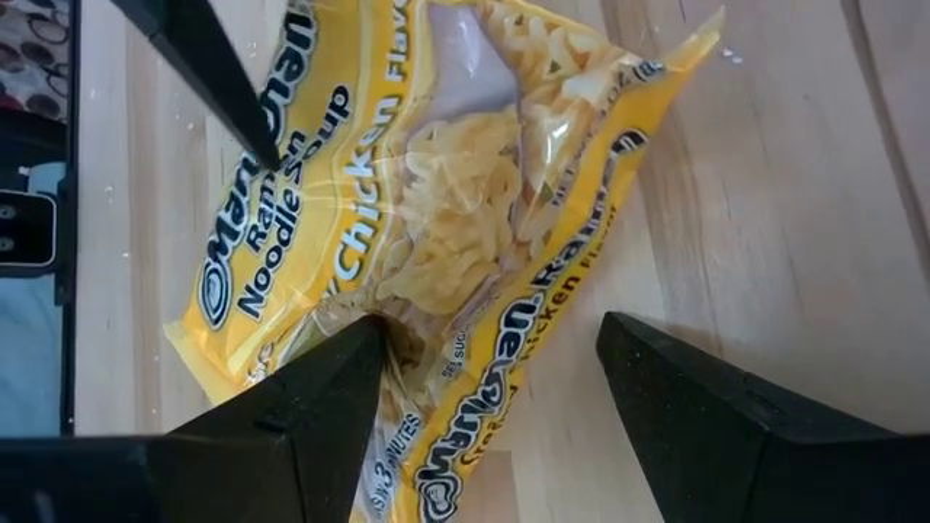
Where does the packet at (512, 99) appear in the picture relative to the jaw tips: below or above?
above

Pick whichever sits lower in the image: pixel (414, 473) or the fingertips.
pixel (414, 473)

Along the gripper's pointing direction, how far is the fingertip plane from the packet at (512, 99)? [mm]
9 mm

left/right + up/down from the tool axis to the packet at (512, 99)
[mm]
1 mm right; 52 mm up

